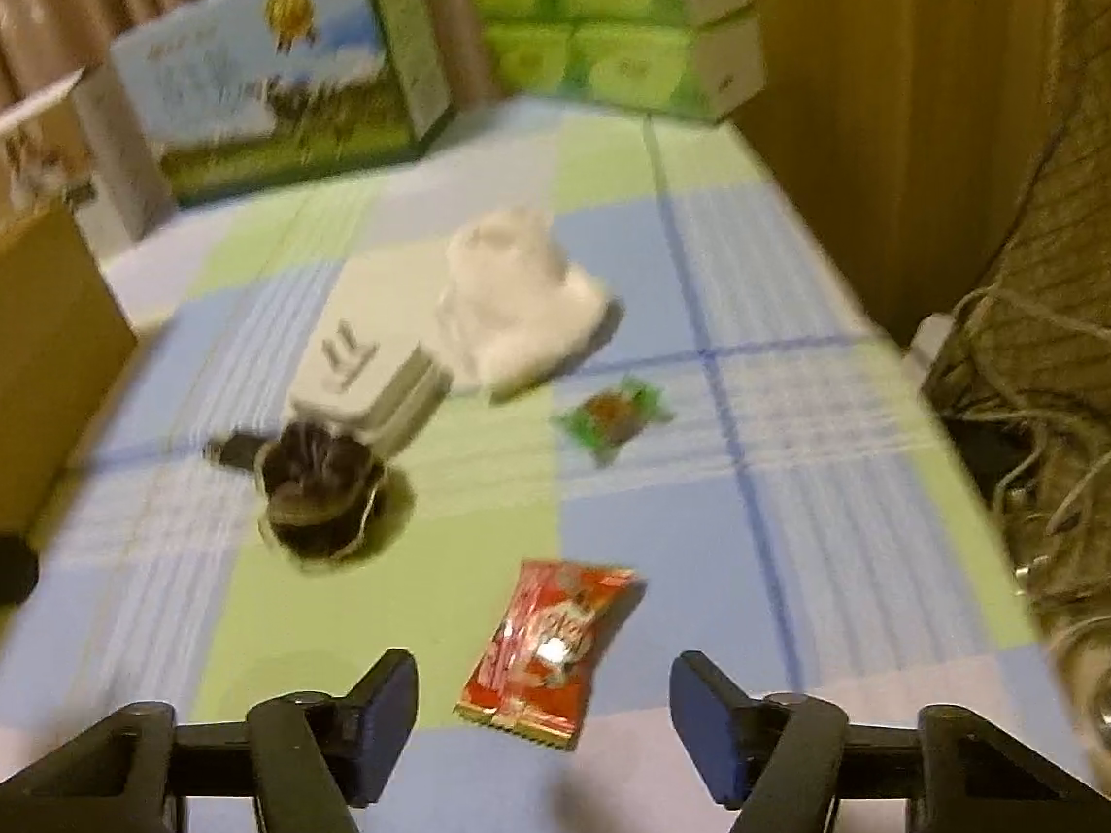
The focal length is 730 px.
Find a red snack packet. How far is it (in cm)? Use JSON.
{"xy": [530, 681], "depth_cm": 23.2}
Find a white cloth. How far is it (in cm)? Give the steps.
Location: (520, 309)
Edge pixels: (450, 342), (566, 257)
Apparent size = √((566 - 450)² + (342 - 257)²) = 144 px
True size ≈ 7.4 cm
Depth = focal length × true size / apparent size = 730 × 7.4 / 144 = 37.5 cm
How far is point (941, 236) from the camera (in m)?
0.783
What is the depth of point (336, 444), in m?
0.302
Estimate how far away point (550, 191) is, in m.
0.492
